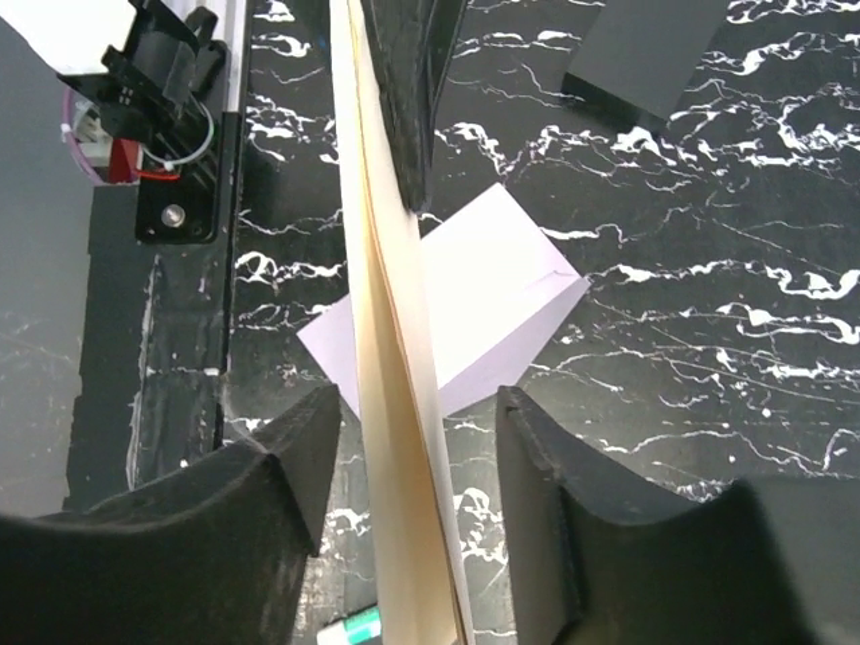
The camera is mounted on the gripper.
[request] Which way to the pale lavender paper envelope from the tool tip, left or right?
[reply] Right
[request] How deep is the pale lavender paper envelope relative to the fingertips, in the gripper's pointing direction?
[reply] 262 mm
